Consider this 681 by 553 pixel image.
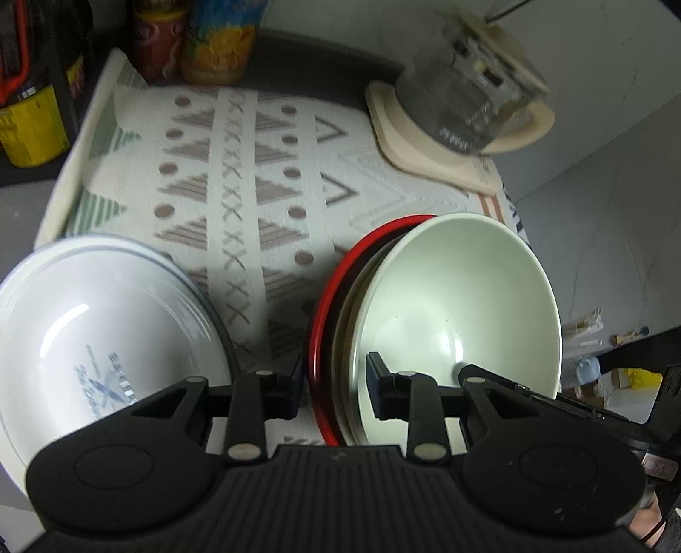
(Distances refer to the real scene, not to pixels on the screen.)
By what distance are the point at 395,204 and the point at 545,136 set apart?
61.5cm

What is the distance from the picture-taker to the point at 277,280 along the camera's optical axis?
0.856 ft

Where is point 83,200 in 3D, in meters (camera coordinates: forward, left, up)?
(0.202, 0.225, 0.074)

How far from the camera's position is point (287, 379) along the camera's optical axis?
0.108m

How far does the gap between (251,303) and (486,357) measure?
0.185 meters

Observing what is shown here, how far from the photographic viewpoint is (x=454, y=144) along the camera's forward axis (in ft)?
1.100

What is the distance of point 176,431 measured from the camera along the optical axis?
0.205 feet

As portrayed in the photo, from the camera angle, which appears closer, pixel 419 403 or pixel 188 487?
pixel 188 487

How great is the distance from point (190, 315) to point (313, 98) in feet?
0.980

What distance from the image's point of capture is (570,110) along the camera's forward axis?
0.514 meters

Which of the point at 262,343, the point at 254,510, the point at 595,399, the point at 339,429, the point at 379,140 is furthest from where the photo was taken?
the point at 595,399

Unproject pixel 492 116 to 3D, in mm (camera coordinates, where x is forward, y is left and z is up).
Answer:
(288, -169, 189)

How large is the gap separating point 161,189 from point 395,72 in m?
0.377

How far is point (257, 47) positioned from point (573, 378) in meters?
0.953

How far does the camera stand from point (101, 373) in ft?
0.573

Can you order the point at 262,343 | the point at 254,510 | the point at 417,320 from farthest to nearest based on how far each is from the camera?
the point at 262,343
the point at 417,320
the point at 254,510

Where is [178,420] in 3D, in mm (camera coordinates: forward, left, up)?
(68, 41, -34)

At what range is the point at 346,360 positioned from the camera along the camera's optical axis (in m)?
0.134

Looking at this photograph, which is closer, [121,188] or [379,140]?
[121,188]

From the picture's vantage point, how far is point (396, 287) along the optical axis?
196mm

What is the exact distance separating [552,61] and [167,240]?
0.676 meters

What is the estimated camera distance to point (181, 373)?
0.196m

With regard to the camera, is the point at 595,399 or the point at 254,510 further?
the point at 595,399
